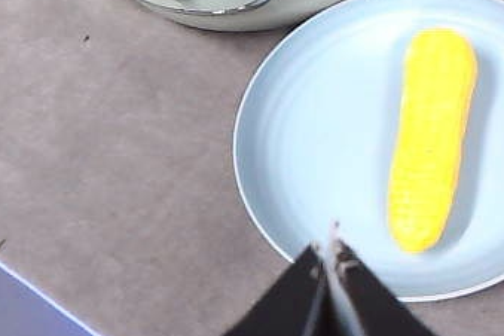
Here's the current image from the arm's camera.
Is the breadth of the corn at column 430, row 137 smaller than 9 cm? Yes or no?
Answer:
Yes
